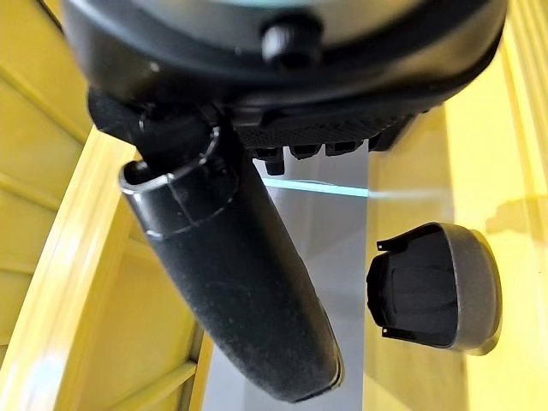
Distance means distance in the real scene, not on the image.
dist the point at (338, 372) to the point at (541, 219)	233 mm
distance camera to the point at (541, 219)	215 mm
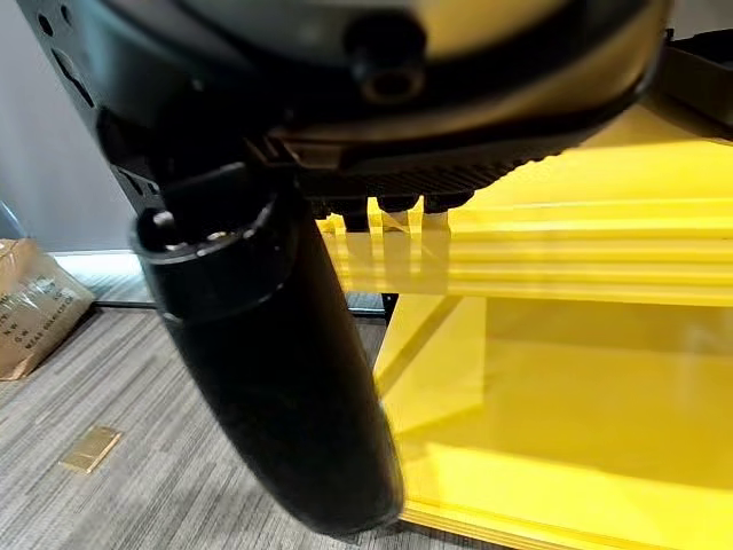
dist the point at (406, 164) to the point at (236, 508)	868 mm
distance camera to the point at (685, 298)	185 mm
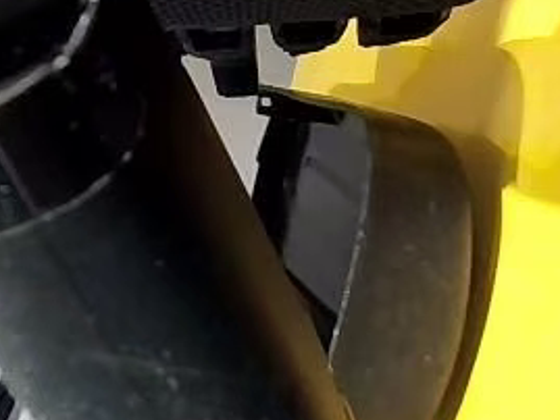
dist the point at (508, 84) to the point at (9, 321)	174 mm
distance camera to the point at (9, 321)	63 mm
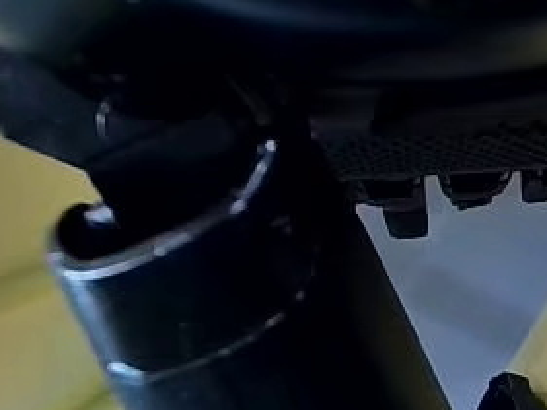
dist the point at (108, 144) to the point at (355, 261)	28 mm
distance camera to the point at (349, 144)	79 mm
